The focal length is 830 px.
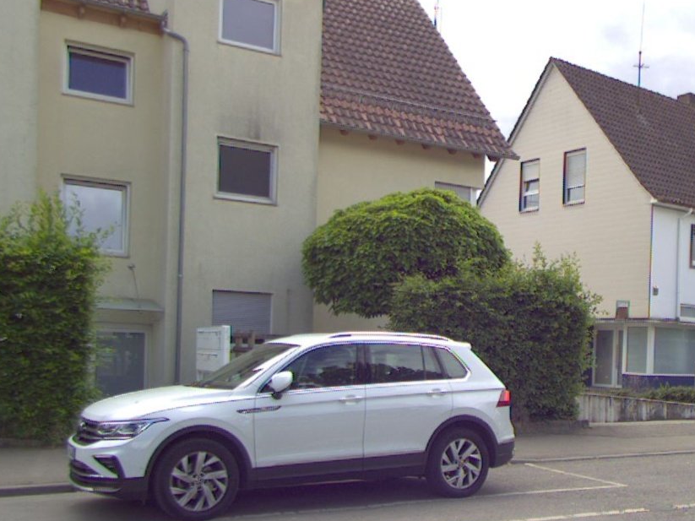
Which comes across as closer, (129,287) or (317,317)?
(129,287)

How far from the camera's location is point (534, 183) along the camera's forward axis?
31132mm

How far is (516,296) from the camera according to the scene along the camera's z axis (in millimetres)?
14206

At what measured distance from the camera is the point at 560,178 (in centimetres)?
3023

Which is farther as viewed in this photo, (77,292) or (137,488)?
(77,292)

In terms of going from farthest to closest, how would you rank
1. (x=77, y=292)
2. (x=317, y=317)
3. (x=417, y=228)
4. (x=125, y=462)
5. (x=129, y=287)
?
1. (x=317, y=317)
2. (x=129, y=287)
3. (x=417, y=228)
4. (x=77, y=292)
5. (x=125, y=462)

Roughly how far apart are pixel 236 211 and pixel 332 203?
8.56 ft

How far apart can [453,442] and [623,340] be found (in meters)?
19.7

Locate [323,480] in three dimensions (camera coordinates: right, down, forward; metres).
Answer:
(-0.26, 2.30, 8.97)

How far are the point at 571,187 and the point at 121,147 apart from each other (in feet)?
61.8

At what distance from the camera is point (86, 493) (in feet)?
27.3

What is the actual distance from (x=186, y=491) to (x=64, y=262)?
4868mm

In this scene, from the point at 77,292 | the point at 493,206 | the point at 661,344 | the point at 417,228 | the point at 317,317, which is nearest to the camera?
the point at 77,292

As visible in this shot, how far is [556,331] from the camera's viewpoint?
47.2ft

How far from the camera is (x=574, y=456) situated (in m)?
11.2

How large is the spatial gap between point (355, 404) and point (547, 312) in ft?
23.8

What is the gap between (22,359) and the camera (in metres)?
11.0

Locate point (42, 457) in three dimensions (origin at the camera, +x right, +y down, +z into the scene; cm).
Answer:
(-341, 216, 985)

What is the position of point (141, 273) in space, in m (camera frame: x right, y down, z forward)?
(-3.86, 0.28, 16.69)

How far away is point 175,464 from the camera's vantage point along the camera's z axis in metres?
7.25

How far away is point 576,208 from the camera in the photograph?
29284 millimetres

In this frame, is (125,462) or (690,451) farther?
(690,451)

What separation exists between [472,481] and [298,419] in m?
2.08
